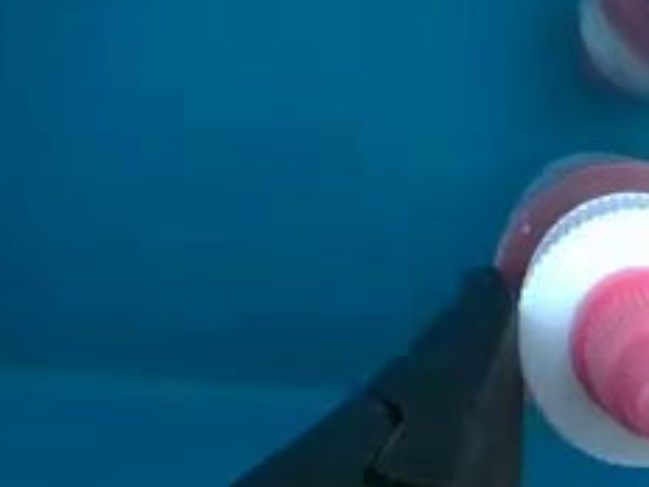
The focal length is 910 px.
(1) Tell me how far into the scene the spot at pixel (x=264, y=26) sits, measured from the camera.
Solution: around 22.8 centimeters
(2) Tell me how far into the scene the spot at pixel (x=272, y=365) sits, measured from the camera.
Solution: around 23.3 centimeters
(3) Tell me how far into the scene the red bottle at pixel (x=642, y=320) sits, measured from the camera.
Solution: around 8.5 centimeters
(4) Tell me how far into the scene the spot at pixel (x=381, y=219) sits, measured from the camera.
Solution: around 22.6 centimeters
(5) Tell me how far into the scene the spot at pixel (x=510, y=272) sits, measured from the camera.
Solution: around 10.7 centimeters
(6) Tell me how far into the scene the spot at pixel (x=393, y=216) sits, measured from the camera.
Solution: around 22.5 centimeters
